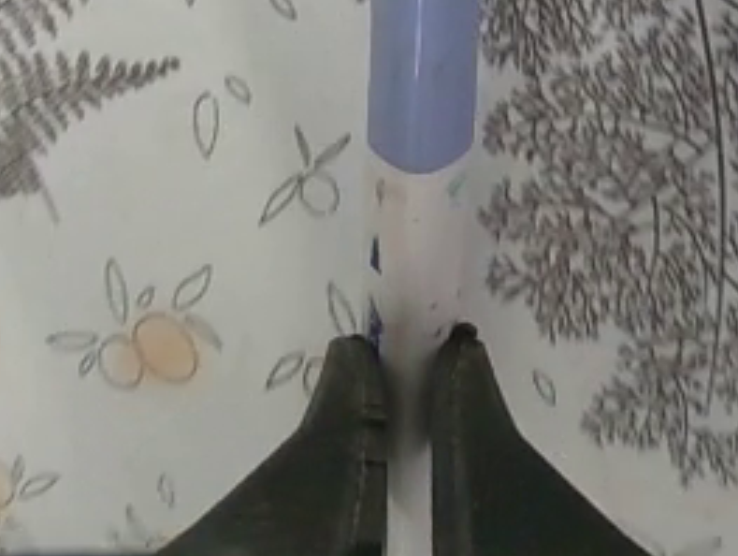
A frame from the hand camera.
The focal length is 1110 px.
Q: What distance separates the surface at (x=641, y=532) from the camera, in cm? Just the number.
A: 17.5
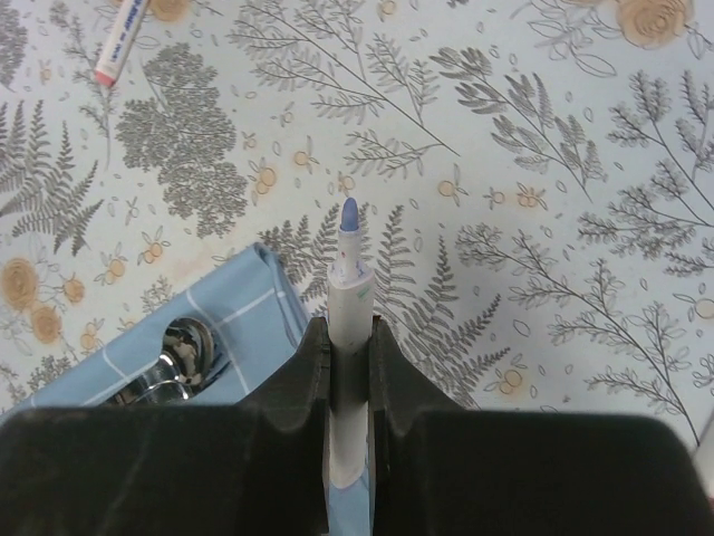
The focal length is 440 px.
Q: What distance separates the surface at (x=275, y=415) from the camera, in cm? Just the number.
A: 7.1
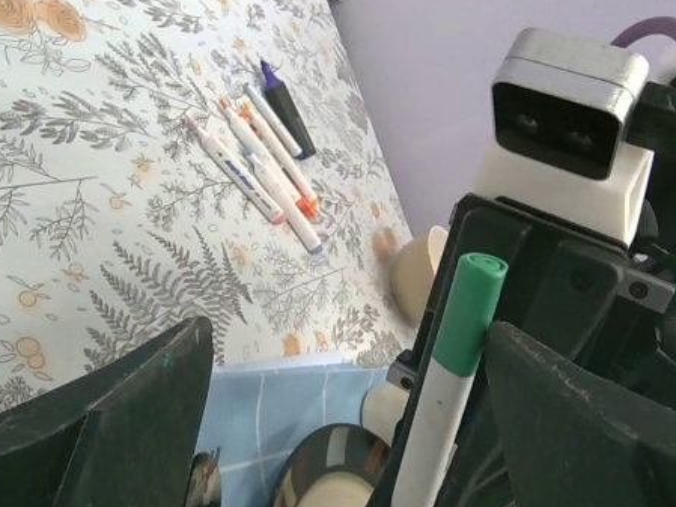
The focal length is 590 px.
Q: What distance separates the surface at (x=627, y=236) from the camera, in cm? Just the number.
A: 19.7
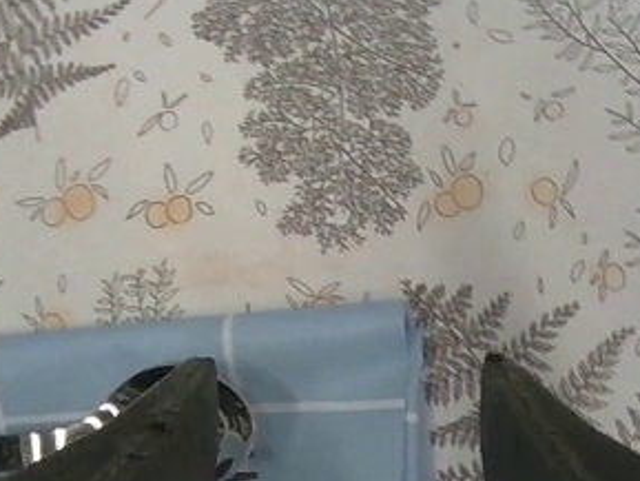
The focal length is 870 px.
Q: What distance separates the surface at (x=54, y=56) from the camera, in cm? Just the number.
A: 31.5
